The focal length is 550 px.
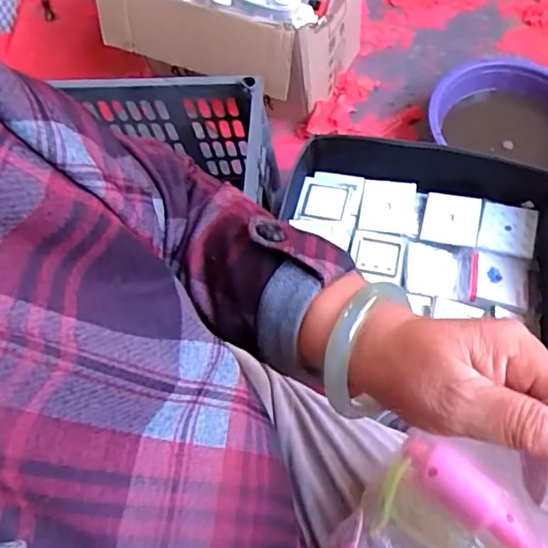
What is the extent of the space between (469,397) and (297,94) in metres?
0.837

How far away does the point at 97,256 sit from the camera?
25.0cm

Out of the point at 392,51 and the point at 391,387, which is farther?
the point at 392,51

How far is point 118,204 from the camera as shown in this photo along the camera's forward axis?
0.822ft

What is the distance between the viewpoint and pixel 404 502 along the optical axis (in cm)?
36.8

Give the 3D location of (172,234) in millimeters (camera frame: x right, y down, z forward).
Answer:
(-62, -26, 349)

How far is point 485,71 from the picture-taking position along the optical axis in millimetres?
947

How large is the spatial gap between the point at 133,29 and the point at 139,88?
23.7 cm

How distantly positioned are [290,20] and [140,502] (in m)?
0.789

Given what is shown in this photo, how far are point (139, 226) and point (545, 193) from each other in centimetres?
69.9

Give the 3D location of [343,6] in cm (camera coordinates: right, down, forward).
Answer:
(12.1, -47.0, 90.0)

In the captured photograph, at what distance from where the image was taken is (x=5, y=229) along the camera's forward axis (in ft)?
0.722

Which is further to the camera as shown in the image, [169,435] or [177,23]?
[177,23]

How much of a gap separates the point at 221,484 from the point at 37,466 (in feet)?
0.272

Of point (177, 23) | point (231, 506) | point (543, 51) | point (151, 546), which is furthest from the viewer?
point (543, 51)

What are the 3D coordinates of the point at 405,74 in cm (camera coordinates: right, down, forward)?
(27.9, -42.5, 109.2)

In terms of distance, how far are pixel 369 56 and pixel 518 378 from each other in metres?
1.042

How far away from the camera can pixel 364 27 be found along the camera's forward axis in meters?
1.177

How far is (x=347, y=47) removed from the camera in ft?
3.398

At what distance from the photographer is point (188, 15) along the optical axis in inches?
35.31

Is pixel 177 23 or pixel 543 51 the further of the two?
pixel 543 51

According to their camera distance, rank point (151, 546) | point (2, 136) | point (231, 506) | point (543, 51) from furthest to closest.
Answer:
point (543, 51) → point (231, 506) → point (151, 546) → point (2, 136)

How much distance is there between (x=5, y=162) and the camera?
217 mm
